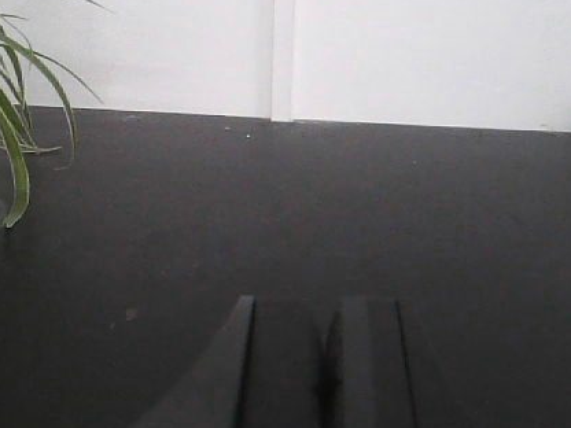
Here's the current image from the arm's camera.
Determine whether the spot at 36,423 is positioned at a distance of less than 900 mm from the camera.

yes

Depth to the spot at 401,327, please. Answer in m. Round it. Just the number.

0.11

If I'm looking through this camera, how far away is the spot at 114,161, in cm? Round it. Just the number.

73

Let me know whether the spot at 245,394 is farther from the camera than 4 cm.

yes

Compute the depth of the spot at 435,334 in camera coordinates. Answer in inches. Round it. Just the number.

18

